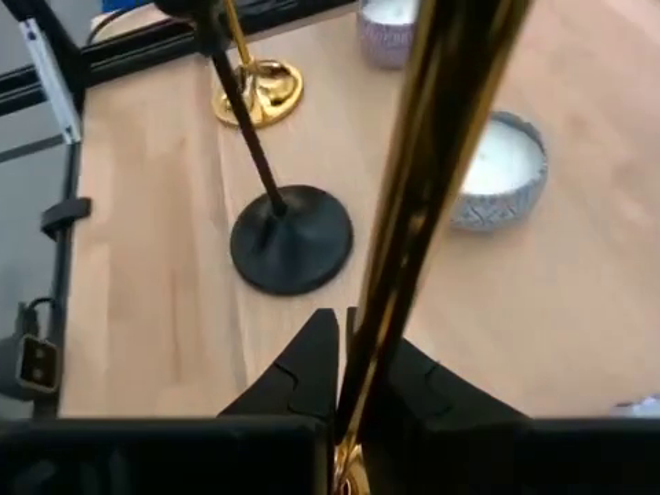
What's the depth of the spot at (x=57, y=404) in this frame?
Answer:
36.9 centimeters
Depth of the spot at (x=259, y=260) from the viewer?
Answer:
23.2 centimeters
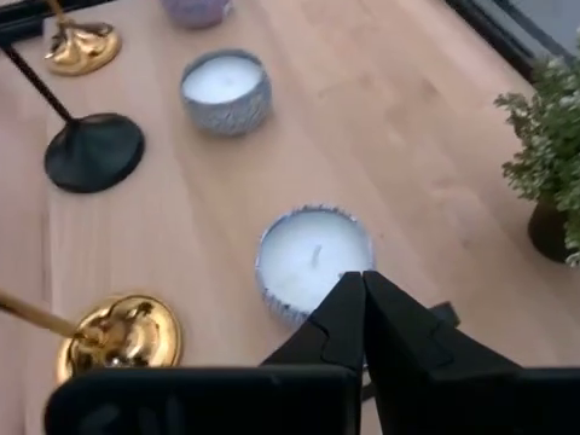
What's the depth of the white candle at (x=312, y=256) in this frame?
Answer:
19.7 centimeters
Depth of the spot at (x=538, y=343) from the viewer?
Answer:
32.3 centimeters
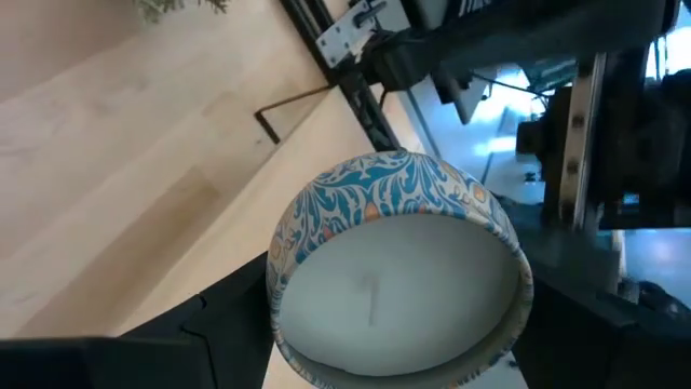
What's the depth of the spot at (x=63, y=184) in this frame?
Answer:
31.2 centimeters
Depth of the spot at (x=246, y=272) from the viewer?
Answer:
8.6 centimeters
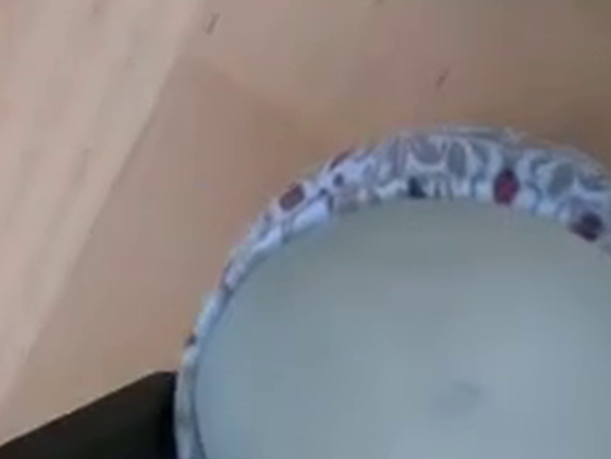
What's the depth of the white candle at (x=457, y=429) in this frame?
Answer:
9.7 centimeters
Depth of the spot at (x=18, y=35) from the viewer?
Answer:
13.8 centimeters
